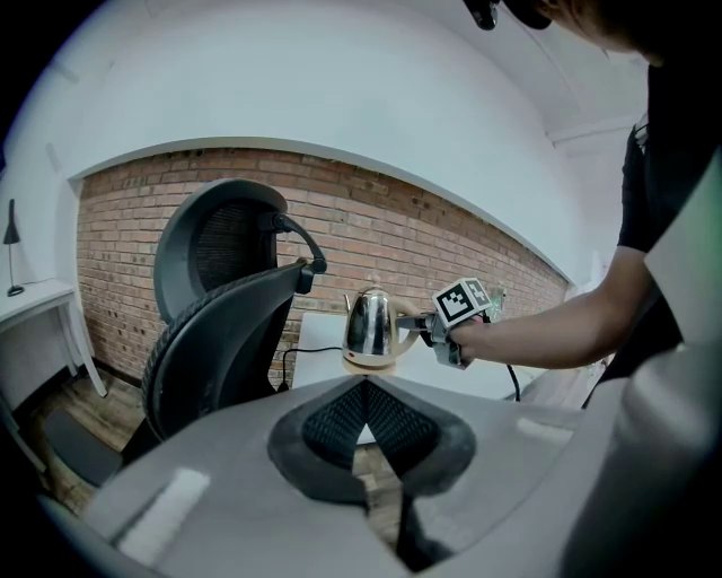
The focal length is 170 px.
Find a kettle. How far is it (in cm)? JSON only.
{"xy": [372, 343], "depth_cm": 39.6}
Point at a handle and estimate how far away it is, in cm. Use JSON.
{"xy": [402, 306], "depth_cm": 40.4}
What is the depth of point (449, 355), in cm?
30.0
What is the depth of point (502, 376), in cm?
46.5
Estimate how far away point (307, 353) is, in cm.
45.6
